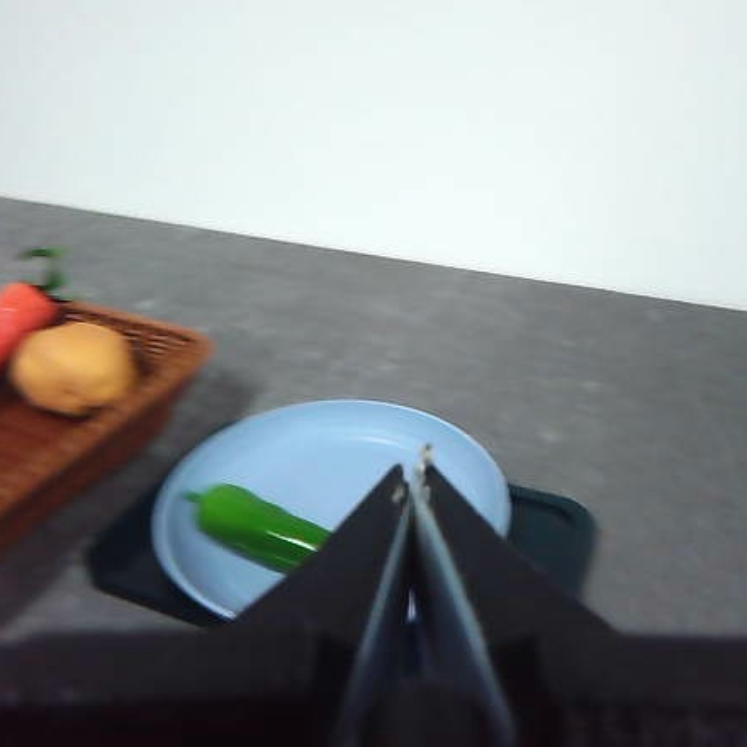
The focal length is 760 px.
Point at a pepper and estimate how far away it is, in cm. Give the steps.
Location: (250, 525)
Edges: (237, 553), (263, 501)
Size in the image = √((263 − 237)² + (553 − 501)²) = 58 px
Actual size ≈ 3.2 cm
Depth = focal length × actual size / size in the image = 760 × 3.2 / 58 = 41.9 cm
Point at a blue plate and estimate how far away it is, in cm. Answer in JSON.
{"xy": [314, 457], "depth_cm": 50.2}
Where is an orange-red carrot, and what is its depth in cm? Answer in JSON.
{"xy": [19, 309], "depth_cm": 54.1}
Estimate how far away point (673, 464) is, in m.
0.521
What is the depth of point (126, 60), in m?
0.843
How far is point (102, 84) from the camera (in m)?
0.868
